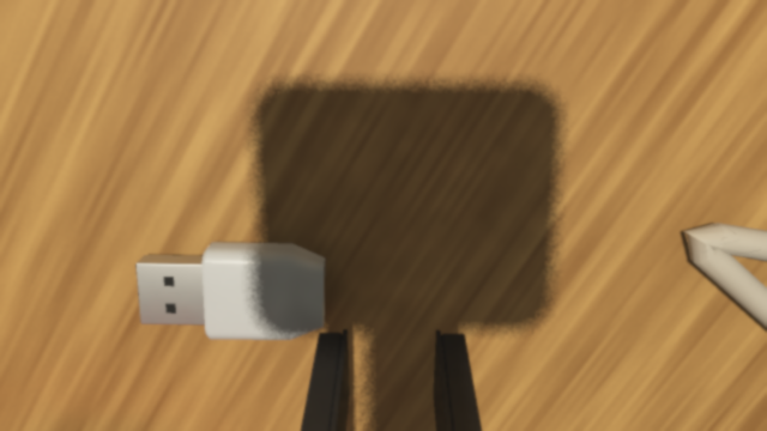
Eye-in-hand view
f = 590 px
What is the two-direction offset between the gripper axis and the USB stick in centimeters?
2.8 cm left, then 1.2 cm up.

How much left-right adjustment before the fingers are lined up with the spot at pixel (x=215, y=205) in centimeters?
3.2 cm left.

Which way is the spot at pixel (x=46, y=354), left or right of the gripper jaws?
Left.

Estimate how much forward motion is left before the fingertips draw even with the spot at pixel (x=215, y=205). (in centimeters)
1.4 cm.

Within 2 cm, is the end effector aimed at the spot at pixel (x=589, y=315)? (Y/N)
N.

